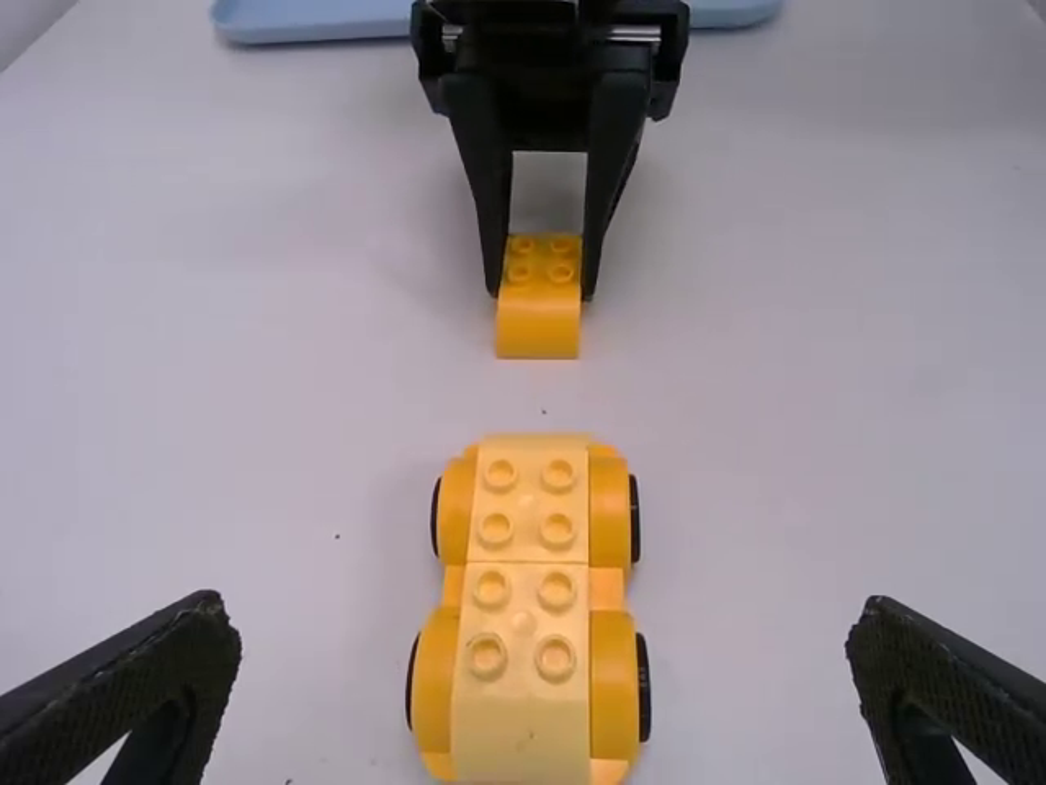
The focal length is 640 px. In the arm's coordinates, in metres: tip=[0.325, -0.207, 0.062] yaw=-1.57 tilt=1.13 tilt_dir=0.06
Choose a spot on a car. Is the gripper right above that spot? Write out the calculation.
Car: at (527, 607)
Spot straight below the gripper: (576, 718)
Error right in the picture ≈ -0.011 m
Error up in the picture ≈ 0.025 m
Picture right, in the arm's axes = (cos(yaw), sin(yaw)) = (cos(-1.57), sin(-1.57)) = (0.001, -1.000)
Picture up, in the arm's axes = (-sin(yaw), cos(yaw)) = (1.000, 0.001)
Move = error right × picture right + error up × picture up = -0.011 × (0.001, -1.000) + 0.025 × (1.000, 0.001) = (0.025, 0.011) m
Target = tip + move = (0.325, -0.207) + (0.025, 0.011) = (0.350, -0.196) m
Length of the move = √(0.025² + 0.011²) = 0.027 m
Lined up (within 0.02 m)? 0.027 ≥ 0.02, so no
